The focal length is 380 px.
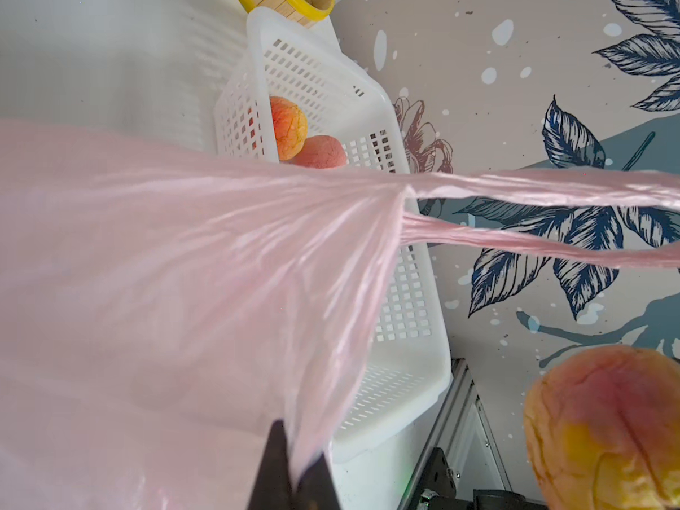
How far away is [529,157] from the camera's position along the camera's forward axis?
657mm

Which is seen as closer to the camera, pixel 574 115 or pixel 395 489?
pixel 395 489

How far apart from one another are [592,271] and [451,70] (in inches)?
14.89

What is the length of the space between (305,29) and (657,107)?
19.79 inches

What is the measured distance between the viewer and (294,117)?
386mm

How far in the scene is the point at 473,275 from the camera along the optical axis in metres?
0.759

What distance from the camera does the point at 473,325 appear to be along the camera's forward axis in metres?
0.787

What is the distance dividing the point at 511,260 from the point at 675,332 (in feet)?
0.736

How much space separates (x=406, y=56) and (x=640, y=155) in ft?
1.240

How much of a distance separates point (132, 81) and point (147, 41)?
2.00 inches

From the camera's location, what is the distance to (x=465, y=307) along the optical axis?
78.3 centimetres

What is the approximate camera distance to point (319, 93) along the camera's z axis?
0.446 metres

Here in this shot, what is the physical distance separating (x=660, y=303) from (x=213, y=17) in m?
0.729

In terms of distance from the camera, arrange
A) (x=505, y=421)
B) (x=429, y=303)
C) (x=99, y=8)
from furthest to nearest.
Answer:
(x=505, y=421), (x=429, y=303), (x=99, y=8)

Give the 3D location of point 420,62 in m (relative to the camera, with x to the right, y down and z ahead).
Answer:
(0.141, -0.326, 0.685)

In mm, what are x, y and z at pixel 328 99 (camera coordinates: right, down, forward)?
(-16, -183, 465)

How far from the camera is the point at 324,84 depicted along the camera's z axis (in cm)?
43.6

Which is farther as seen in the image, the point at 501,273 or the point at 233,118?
the point at 501,273

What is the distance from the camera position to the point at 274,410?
20.2 centimetres

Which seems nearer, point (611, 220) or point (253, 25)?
point (253, 25)

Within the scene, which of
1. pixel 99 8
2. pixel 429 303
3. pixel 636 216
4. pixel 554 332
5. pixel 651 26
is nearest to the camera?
pixel 99 8

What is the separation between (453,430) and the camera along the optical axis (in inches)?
27.28

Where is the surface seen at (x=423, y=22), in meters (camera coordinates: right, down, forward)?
(0.143, -0.383, 0.663)
